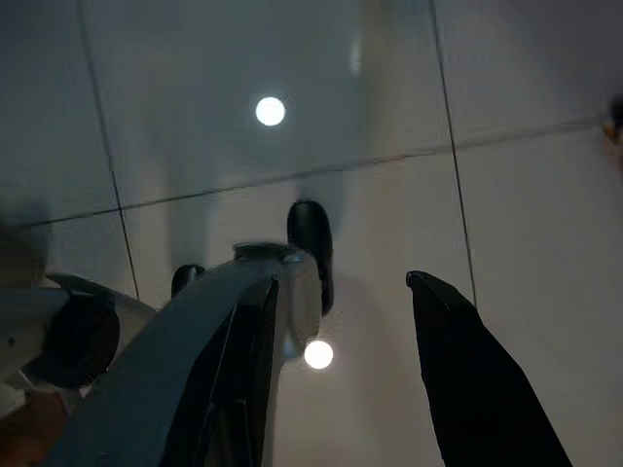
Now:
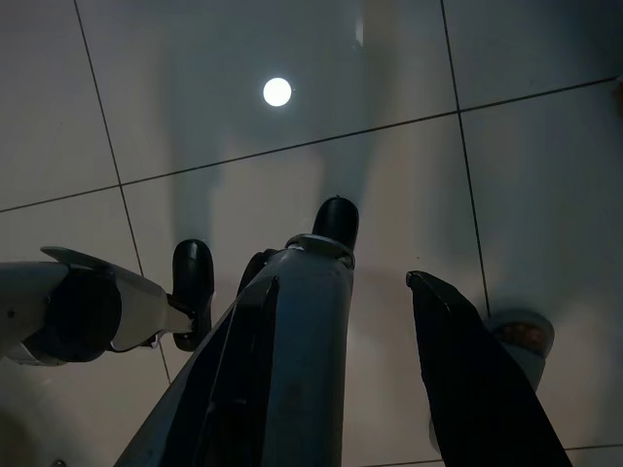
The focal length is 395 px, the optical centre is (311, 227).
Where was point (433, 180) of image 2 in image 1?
[429, 211]
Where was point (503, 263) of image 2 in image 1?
[497, 293]
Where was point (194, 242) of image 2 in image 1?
[193, 267]
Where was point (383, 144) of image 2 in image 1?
[380, 175]
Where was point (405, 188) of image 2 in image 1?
[401, 218]
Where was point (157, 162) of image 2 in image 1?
[157, 188]
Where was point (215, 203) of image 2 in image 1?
[214, 229]
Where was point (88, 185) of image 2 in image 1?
[86, 208]
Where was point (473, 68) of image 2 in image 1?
[467, 105]
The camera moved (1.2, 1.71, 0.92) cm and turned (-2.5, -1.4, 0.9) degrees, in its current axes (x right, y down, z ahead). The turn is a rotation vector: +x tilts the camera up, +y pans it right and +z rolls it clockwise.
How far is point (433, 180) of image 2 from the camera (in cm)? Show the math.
Match in image 1: (429, 211)
Lens distortion: small
Without the rotation = (429, 211) rotated by (2.5, 1.4, -0.9) degrees = (440, 192)
Disparity in y = 192 - 180 = 12 px
Pixels from centre = 192 - 227 = -35 px
Depth = (focal length * move down - pixels from centre * move ahead) / disparity = (395 * 1.71 - (-35) * 0.92) / 12 = (675.45 - (-32.2)) / 12 = 707.65 / 12 = 59.0 cm
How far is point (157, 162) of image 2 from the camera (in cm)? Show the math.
Match in image 1: (157, 188)
Lens distortion: small
Without the rotation = (157, 188) rotated by (2.5, 1.4, -0.9) degrees = (167, 173)
Disparity in y = 173 - 162 = 11 px
Pixels from centre = 173 - 227 = -54 px
Depth = (focal length * move down - pixels from centre * move ahead) / disparity = (395 * 1.71 - (-54) * 0.92) / 11 = (675.45 - (-49.68)) / 11 = 725.13 / 11 = 65.9 cm
